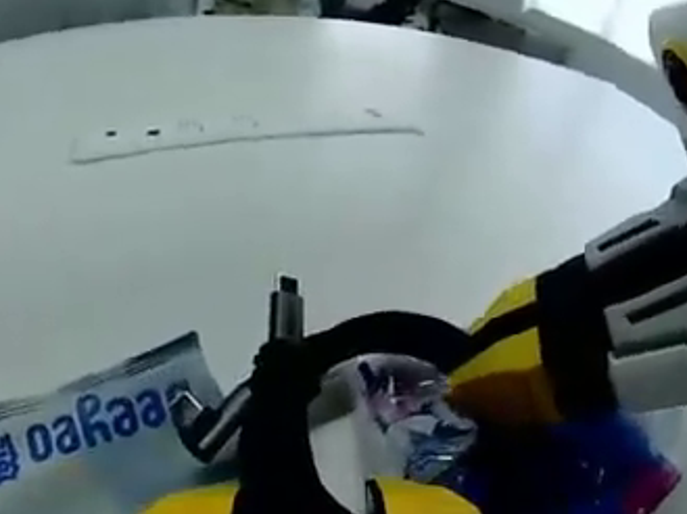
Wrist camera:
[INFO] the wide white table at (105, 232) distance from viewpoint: 204 mm
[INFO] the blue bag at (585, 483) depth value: 134 mm
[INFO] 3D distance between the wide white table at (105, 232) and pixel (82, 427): 125 mm
